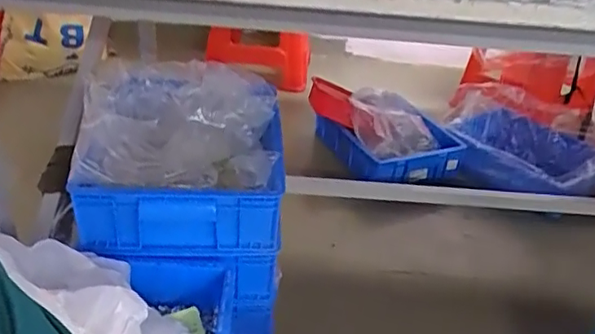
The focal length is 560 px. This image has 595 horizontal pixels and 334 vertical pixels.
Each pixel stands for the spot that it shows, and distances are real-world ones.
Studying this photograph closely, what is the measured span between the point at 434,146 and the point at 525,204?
31.9 cm

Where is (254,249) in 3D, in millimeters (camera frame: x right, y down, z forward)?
(-63, 122, 831)

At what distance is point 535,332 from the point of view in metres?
1.32

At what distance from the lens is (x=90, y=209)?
2.524 feet

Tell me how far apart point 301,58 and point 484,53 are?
590 millimetres

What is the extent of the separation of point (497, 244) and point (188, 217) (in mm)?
932

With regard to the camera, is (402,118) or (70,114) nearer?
(70,114)

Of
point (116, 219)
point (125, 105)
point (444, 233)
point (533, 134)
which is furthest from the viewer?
point (533, 134)

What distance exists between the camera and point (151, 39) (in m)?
1.50

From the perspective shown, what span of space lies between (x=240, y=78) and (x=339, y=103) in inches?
20.23

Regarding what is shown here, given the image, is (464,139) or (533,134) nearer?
(464,139)

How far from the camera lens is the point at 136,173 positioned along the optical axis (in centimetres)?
79.9

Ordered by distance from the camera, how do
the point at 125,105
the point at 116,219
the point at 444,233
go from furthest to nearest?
the point at 444,233 > the point at 125,105 > the point at 116,219

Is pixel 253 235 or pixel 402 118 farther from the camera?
pixel 402 118

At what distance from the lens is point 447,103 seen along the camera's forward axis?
76.75 inches

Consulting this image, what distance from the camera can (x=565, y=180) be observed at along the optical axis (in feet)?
5.06

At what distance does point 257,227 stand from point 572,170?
43.44 inches

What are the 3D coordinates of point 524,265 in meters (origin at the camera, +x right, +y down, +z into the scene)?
(0.581, 0.253, 1.445)

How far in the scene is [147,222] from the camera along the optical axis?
788 mm

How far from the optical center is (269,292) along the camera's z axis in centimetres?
89.3

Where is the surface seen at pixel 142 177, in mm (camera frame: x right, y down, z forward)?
(-218, 15, 793)

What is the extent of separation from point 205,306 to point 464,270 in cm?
90.0

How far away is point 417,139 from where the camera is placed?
1.60 m
